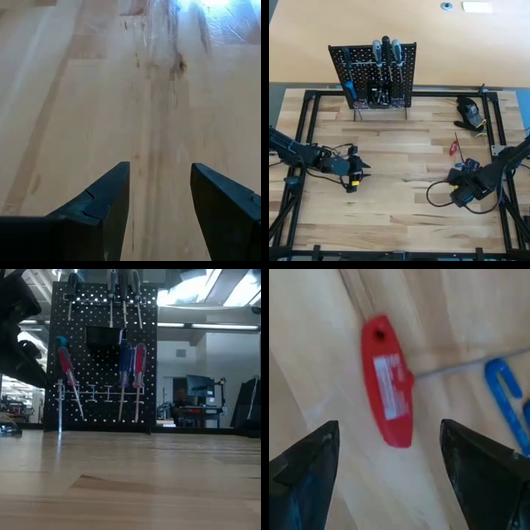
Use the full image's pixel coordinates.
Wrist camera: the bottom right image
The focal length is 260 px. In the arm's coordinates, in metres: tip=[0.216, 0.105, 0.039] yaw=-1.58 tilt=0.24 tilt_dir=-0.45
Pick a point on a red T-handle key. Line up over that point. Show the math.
Red T-handle key: at (387, 395)
Spot straight below the gripper: (380, 409)
Gap right in the image: about 0.004 m
Gap up in the image: about 0.008 m
Image right, in the arm's axes = (cos(yaw), sin(yaw)) = (cos(-1.58), sin(-1.58)) = (-0.009, -1.000)
Image up, in the arm's axes = (-sin(yaw), cos(yaw)) = (1.000, -0.009)
Move = gap right * image right + gap up * image up = 0.004 * (-0.009, -1.000) + 0.008 * (1.000, -0.009) = (0.008, -0.004) m
New position = tip + move = (0.216, 0.105) + (0.008, -0.004) = (0.224, 0.101) m
Distance to move = sqrt(0.008^2 + (-0.004)^2) = 0.009 m
Lined up before moving (within 0.02 m)? 0.009 < 0.02, so yes
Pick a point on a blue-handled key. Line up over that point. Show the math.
Blue-handled key: at (516, 403)
Spot straight below the gripper: (380, 409)
Gap right in the image: about 0.097 m
Gap up in the image: about -0.003 m
Image right, in the arm's axes = (cos(yaw), sin(yaw)) = (cos(-1.58), sin(-1.58)) = (-0.009, -1.000)
Image up, in the arm's axes = (-sin(yaw), cos(yaw)) = (1.000, -0.009)
Move = gap right * image right + gap up * image up = 0.097 * (-0.009, -1.000) + (-0.003) * (1.000, -0.009) = (-0.004, -0.097) m
New position = tip + move = (0.216, 0.105) + (-0.004, -0.097) = (0.212, 0.008) m
Distance to move = sqrt((-0.004)^2 + (-0.097)^2) = 0.097 m
Lined up before moving (within 0.02 m)? 0.097 >= 0.02, so no
